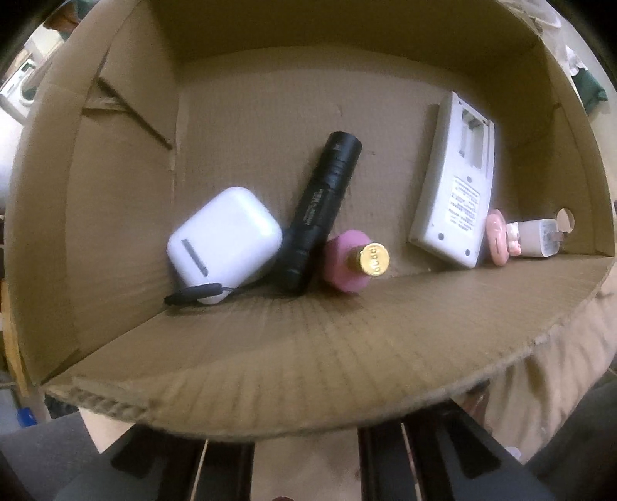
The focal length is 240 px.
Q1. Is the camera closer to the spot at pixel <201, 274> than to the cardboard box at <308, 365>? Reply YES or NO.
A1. NO

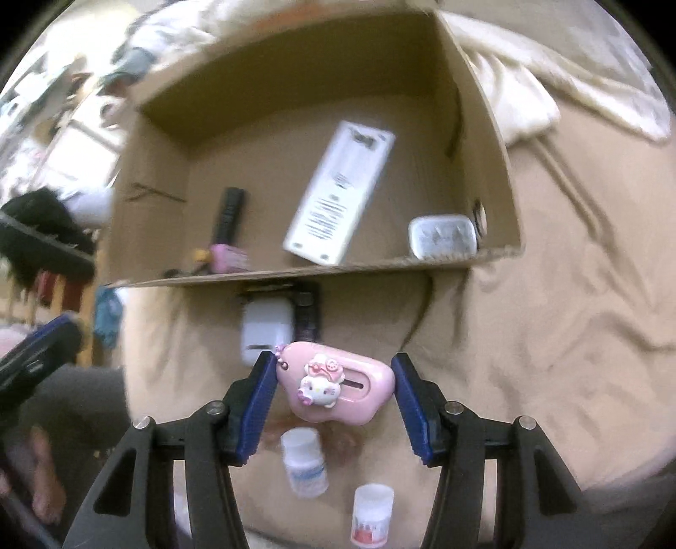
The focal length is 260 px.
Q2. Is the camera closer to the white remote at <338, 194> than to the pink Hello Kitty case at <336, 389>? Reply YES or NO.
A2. NO

